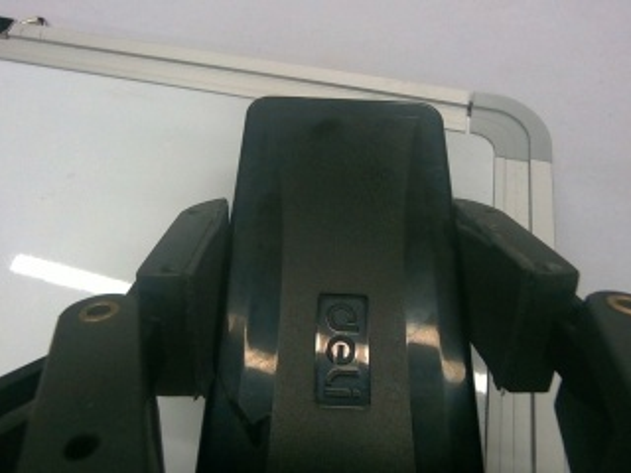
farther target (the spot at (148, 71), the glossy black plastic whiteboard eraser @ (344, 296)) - the spot at (148, 71)
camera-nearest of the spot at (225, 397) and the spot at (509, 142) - the spot at (225, 397)
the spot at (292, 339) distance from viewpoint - 7.7 cm
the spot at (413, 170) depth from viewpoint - 9.6 cm
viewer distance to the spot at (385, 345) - 7.6 cm
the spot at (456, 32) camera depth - 17.9 cm
